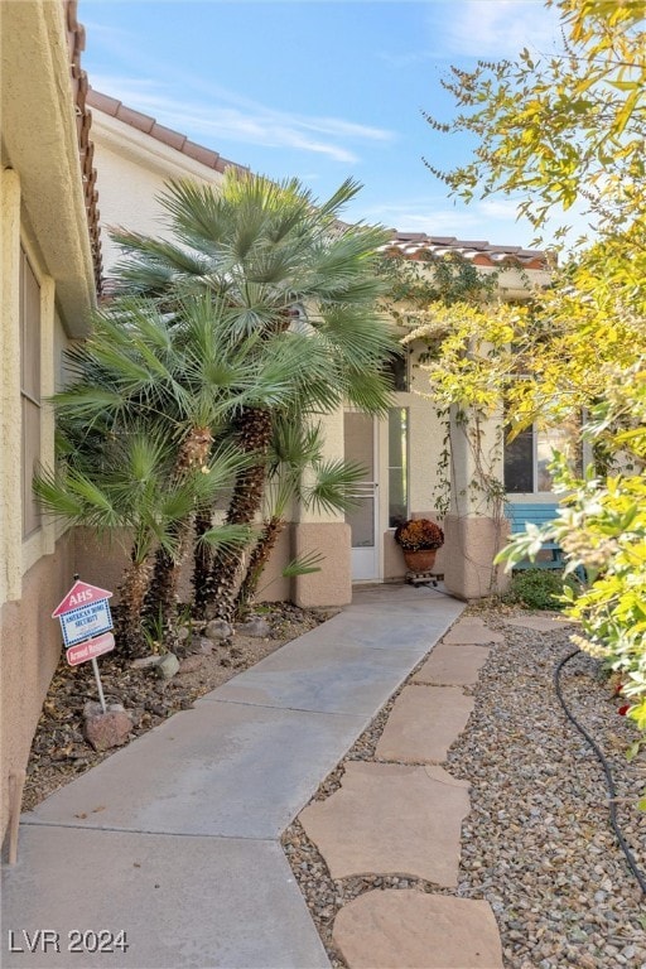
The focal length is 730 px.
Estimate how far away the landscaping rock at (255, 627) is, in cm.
699.2
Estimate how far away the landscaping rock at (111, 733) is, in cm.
435.2
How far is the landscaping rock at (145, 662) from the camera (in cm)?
570.3
